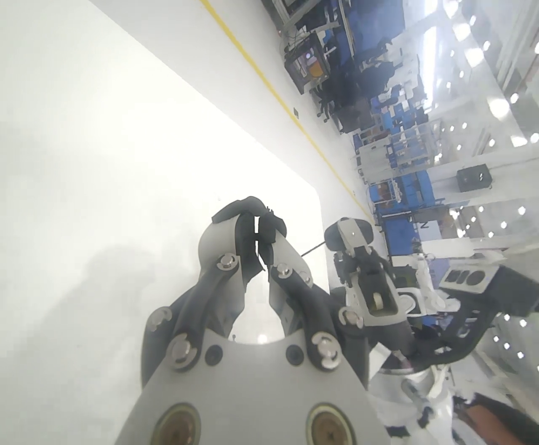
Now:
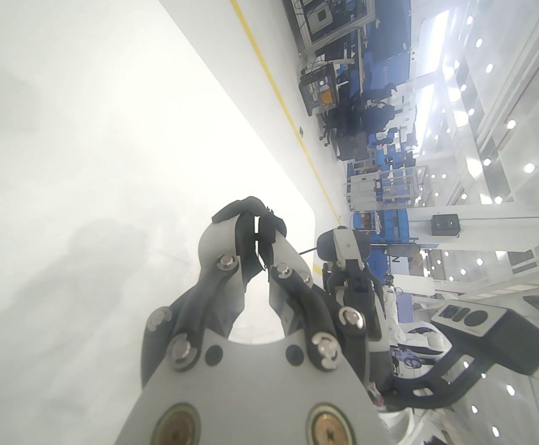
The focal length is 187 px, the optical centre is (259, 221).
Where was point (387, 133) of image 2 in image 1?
[390, 93]
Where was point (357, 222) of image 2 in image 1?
[374, 194]
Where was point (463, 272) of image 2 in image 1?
[503, 225]
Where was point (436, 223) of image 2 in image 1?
[463, 178]
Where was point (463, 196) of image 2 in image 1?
[490, 143]
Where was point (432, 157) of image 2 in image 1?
[447, 107]
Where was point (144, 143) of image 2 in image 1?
[102, 150]
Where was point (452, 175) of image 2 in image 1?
[473, 123]
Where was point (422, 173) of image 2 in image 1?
[438, 127]
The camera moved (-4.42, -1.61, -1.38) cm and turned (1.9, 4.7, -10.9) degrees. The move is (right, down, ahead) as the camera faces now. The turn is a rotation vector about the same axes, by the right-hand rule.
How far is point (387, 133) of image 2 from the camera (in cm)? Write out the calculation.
In image 1: (390, 93)
Lens distortion: small
With the camera's turn undone = (390, 93) rotated by (-1.9, -4.7, 10.9) degrees = (385, 132)
Shift in x = 385 − 387 = -2 px, too small to triangulate
Depth ≈ 421.4 cm
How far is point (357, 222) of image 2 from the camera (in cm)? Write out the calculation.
In image 1: (374, 194)
Lens distortion: small
With the camera's turn undone = (374, 194) rotated by (-1.9, -4.7, 10.9) degrees = (356, 221)
Shift in x = 356 − 357 = -1 px, too small to triangulate
Depth ≈ 615.7 cm
